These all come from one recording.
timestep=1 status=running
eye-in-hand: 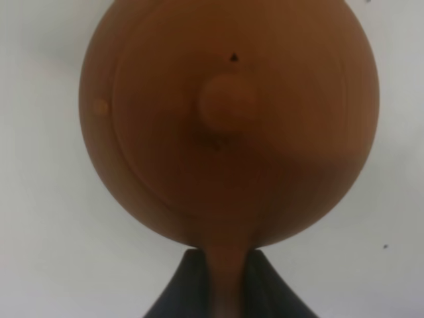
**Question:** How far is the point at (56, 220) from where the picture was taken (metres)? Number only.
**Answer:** 0.254

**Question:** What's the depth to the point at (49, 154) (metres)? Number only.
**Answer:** 0.240

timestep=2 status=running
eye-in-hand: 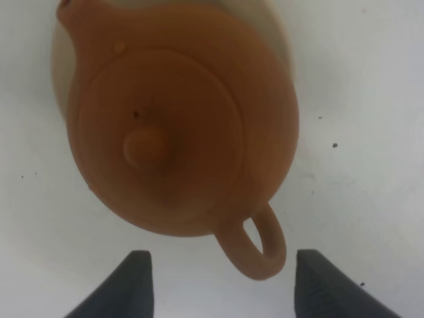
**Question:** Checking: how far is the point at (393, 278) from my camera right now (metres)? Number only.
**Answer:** 0.208

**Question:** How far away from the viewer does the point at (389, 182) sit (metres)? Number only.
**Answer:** 0.186

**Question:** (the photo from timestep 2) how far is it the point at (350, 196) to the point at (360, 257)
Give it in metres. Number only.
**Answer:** 0.036

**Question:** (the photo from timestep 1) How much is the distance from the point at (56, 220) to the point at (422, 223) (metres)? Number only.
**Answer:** 0.227

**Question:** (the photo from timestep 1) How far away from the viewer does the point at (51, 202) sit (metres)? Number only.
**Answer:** 0.251

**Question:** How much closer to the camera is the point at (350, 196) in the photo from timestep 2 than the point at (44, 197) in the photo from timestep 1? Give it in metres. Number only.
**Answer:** 0.059

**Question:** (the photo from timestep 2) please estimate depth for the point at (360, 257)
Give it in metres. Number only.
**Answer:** 0.206

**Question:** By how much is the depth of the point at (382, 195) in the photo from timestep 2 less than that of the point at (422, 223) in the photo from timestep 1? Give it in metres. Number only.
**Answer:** 0.060

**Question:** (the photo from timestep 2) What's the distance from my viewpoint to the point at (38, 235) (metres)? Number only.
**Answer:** 0.222

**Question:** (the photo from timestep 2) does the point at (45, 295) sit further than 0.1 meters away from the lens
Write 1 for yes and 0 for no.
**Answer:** 1

